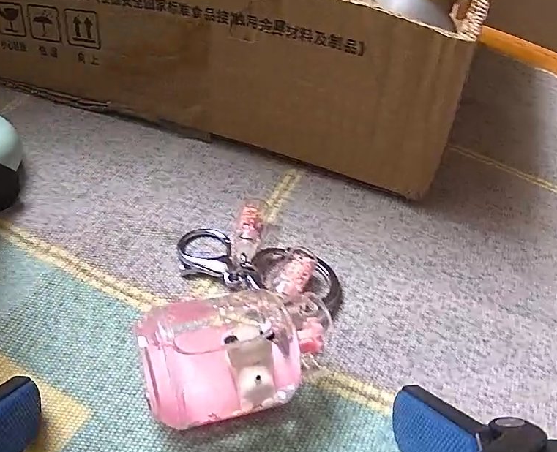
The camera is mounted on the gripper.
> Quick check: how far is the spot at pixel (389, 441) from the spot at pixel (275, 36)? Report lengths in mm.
I get 147 mm.
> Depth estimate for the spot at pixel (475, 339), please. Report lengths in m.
It's 0.179 m away.
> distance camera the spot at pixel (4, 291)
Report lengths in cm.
The spot at pixel (4, 291) sits about 17.1 cm away.
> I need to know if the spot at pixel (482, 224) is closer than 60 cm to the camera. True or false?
True
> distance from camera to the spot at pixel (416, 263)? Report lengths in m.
0.203 m or so.
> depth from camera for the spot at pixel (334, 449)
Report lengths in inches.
It's 5.7 in away.
